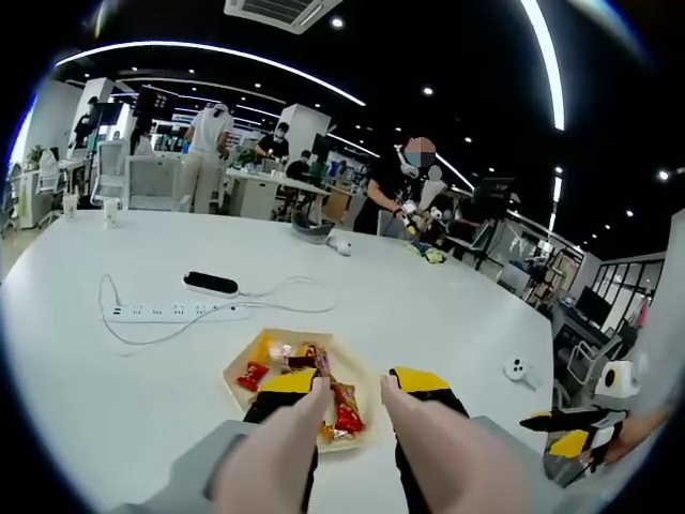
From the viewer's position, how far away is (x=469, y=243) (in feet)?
5.64

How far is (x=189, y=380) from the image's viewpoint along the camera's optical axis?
20.5cm

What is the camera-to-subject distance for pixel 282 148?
11.254ft

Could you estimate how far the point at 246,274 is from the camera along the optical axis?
1.596ft

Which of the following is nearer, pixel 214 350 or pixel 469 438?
pixel 469 438

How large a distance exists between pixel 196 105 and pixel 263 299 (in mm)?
6760

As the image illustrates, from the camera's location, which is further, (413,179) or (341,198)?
(341,198)

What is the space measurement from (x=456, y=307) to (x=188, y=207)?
193.0cm

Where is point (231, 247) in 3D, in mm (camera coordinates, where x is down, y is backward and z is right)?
(-45, -581, -335)

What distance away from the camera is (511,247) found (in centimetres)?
486.2

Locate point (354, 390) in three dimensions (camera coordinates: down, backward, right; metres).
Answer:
(0.180, -0.287, 0.007)

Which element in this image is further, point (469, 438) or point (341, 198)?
point (341, 198)

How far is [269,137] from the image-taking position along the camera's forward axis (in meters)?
3.22

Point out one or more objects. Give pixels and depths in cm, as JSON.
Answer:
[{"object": "white power strip", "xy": [171, 312], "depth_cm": 28.7}, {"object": "black bar", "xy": [212, 283], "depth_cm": 38.9}]

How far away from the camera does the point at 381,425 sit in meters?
0.25

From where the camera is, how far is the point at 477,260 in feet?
5.84

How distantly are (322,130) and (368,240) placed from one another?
5119mm

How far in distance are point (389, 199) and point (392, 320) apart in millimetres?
1057
